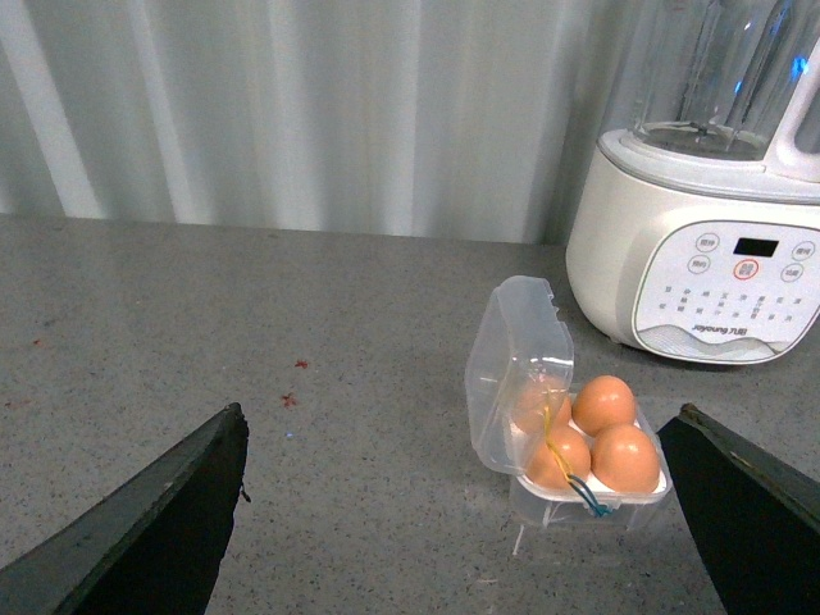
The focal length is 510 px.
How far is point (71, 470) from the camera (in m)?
0.344
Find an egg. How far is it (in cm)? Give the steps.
Pixel: (624, 455)
Edge pixels: (625, 424), (625, 492)
Span in the image = 492 − 424 = 68 px
Real span ≈ 4.2 cm
Distance from the camera = focal length × real span ÷ span in the image = 510 × 4.2 ÷ 68 = 31.5 cm
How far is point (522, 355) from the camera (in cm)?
25.9
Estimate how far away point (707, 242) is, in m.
0.399
